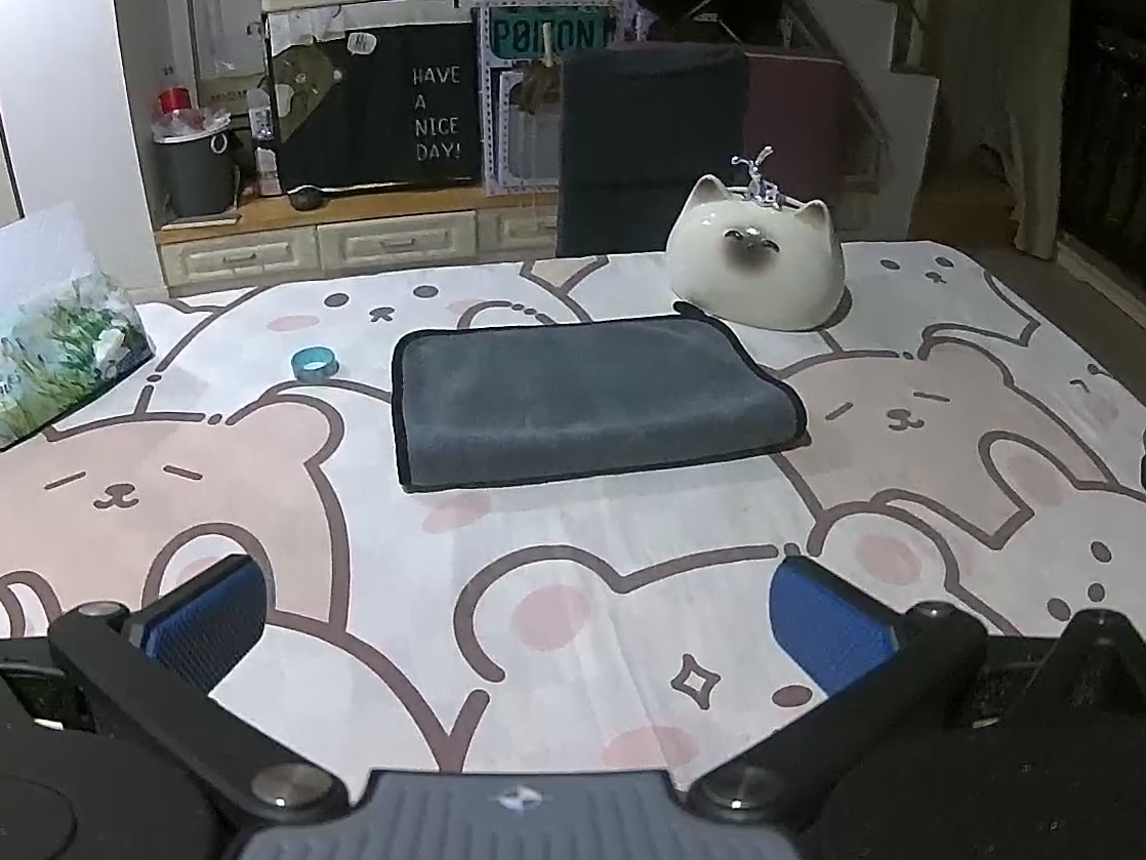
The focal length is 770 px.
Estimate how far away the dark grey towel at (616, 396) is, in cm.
59.8
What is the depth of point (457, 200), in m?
2.306
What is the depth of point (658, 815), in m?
0.057
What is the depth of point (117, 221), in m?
2.099
